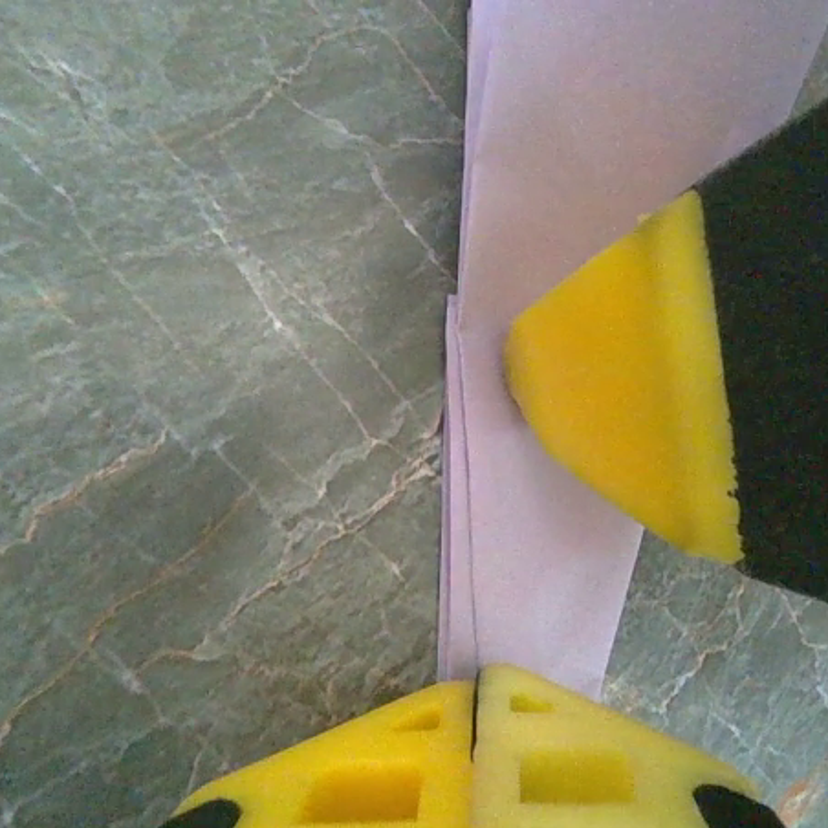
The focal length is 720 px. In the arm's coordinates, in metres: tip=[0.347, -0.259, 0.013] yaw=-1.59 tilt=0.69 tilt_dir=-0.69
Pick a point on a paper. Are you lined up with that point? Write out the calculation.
Paper: pixel (603, 101)
Spot straight below the gripper: (482, 704)
Offset right in the image ≈ 0.019 m
Offset up in the image ≈ 0.084 m
Image right, in the arm's axes = (cos(yaw), sin(yaw)) = (cos(-1.59), sin(-1.59)) = (-0.019, -1.000)
Image up, in the arm's axes = (-sin(yaw), cos(yaw)) = (1.000, -0.019)
Move = offset right × image right + offset up × image up = 0.019 × (-0.019, -1.000) + 0.084 × (1.000, -0.019) = (0.084, -0.021) m
New position = tip + move = (0.347, -0.259) + (0.084, -0.021) = (0.431, -0.280) m
Length of the move = √(0.084² + (-0.021)²) = 0.087 m
Lined up (within 0.02 m)? 0.087 ≥ 0.02, so no
